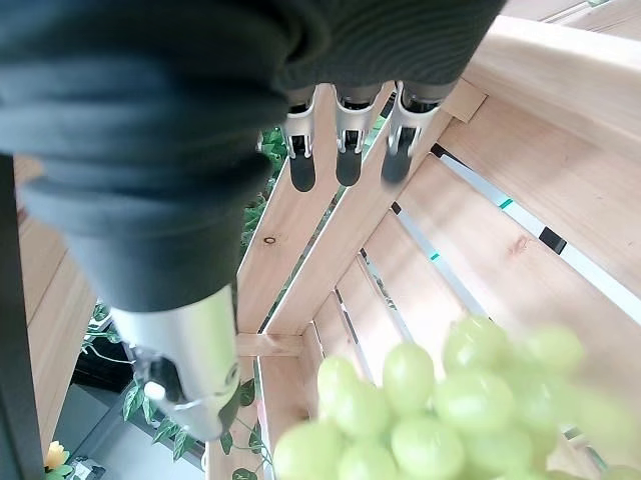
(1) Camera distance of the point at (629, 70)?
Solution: 8.7 centimetres.
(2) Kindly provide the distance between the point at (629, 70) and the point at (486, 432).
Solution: 11.4 centimetres.
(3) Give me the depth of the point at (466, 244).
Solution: 25.4 centimetres.
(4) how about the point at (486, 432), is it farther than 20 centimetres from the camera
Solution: No.
